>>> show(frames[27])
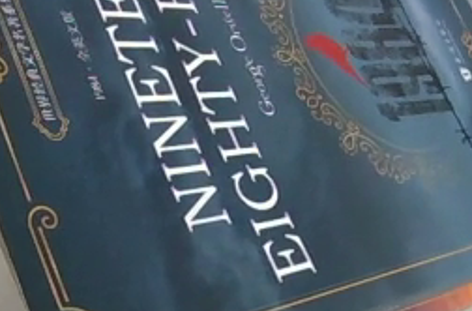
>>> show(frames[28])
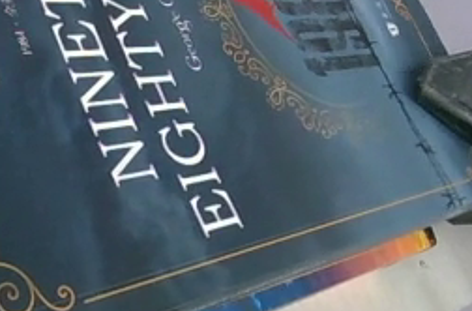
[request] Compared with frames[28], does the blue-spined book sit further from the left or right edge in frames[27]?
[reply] left
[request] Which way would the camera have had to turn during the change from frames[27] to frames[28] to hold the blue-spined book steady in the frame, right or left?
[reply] left
